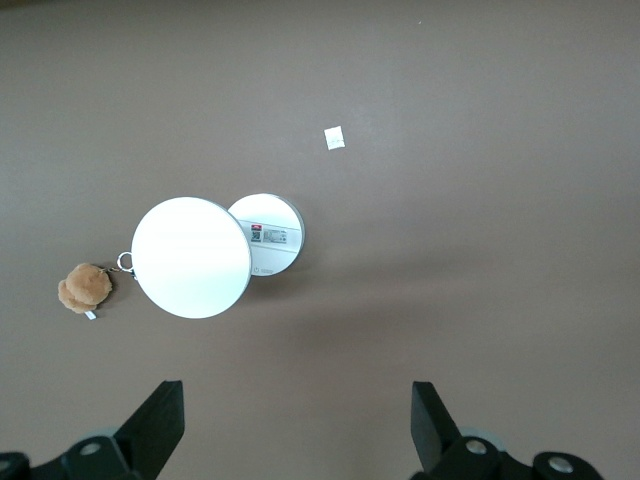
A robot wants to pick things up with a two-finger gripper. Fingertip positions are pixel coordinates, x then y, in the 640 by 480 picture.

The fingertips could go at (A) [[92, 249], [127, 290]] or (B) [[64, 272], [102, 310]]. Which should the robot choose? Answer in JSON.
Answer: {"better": "B", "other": "slips"}

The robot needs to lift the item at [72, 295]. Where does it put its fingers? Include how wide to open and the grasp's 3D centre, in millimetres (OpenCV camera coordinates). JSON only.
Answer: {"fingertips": [[77, 260], [101, 312]], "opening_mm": 89, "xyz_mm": [-365, 66, 600]}

